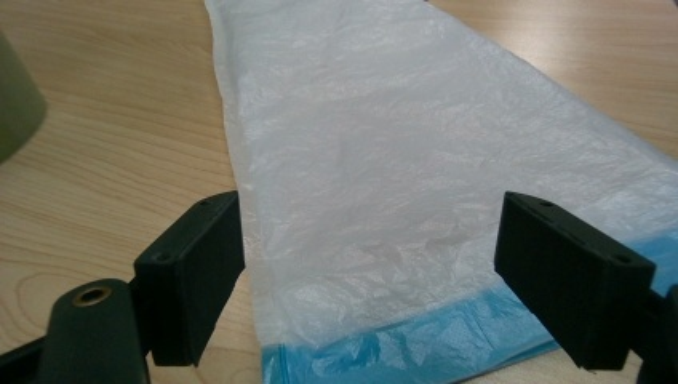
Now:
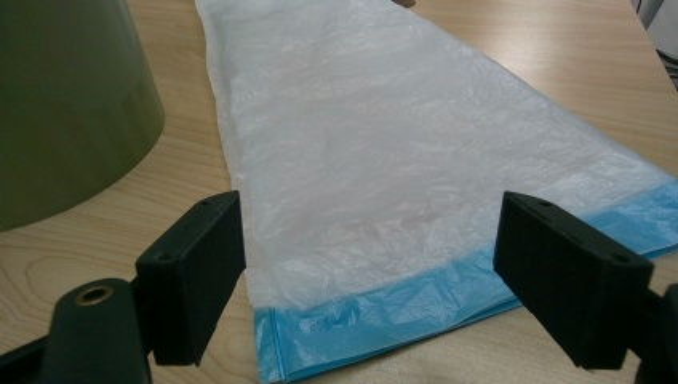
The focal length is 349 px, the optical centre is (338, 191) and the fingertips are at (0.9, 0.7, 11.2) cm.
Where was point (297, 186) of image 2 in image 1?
[309, 199]
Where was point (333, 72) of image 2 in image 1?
[348, 71]
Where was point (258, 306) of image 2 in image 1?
[266, 343]
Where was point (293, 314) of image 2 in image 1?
[305, 353]
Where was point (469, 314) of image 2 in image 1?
[504, 357]
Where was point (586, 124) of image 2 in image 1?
[632, 134]
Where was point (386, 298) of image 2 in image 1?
[409, 334]
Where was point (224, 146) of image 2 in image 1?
[231, 151]
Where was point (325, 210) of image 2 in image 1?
[340, 228]
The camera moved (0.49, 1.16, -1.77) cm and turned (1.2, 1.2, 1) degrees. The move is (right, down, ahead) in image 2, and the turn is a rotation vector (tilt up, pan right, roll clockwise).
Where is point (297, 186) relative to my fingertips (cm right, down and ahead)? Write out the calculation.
Same point in image 1: (309, 199)
Lens distortion: small
Corrected for the turn = (309, 199) rotated by (-1.2, -1.2, -1) degrees = (302, 207)
Disparity in y = 207 - 186 = 21 px
Pixels from centre = 207 - 191 = 16 px
Depth = (focal length * move down - pixels from centre * move ahead) / disparity = (349 * 1.16 - 16 * (-1.77)) / 21 = (404.84 - (-28.32)) / 21 = 433.16 / 21 = 20.6 cm
Right of the camera = (x - centre x) * depth / focal length = (297 - 338) * 20.6 / 349 = -2.4 cm
Down from the camera = (y - centre y) * depth / focal length = (186 - 191) * 20.6 / 349 = -0.3 cm
From the fingertips = (right, down, depth) - fingertips = (-2.4, -0.3, 20.6) - (0.9, 0.7, 11.2) = (-3.3, -1.0, 9.4) cm
Would closing now pinch that exact spot? no
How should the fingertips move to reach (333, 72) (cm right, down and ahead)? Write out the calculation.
Same point in image 1: (348, 71)
Lens distortion: small
Corrected for the turn = (348, 71) rotated by (-1.2, -1.2, -1) degrees = (339, 79)
Disparity in y = 79 - 72 = 7 px, too small to triangulate
Estimated depth ≈ 29.8 cm
Right of the camera = (x - centre x) * depth / focal length = (333 - 338) * 29.8 / 349 = -0.4 cm
Down from the camera = (y - centre y) * depth / focal length = (72 - 191) * 29.8 / 349 = -10.2 cm
From the fingertips = (right, down, depth) - fingertips = (-0.4, -10.2, 29.8) - (0.9, 0.7, 11.2) = (-1.3, -10.9, 18.6) cm
Would closing now pinch that exact spot? no
